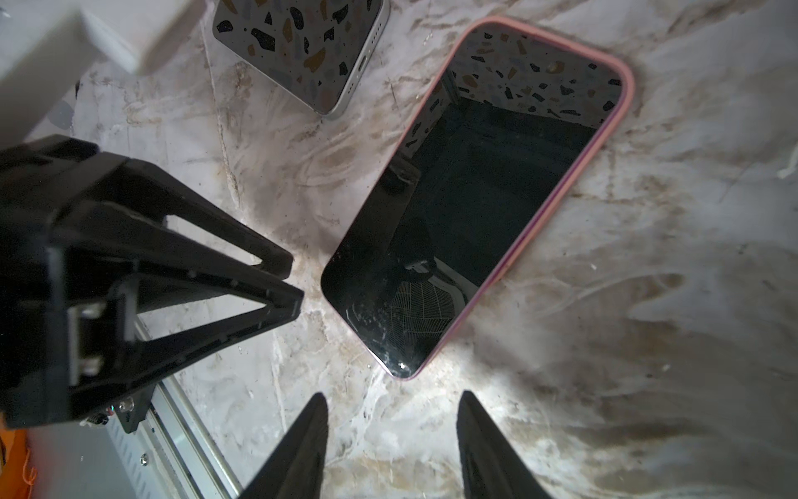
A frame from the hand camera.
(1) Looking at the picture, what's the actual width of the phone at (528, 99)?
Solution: 7.6 cm.
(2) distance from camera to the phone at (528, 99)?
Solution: 11.5 cm.
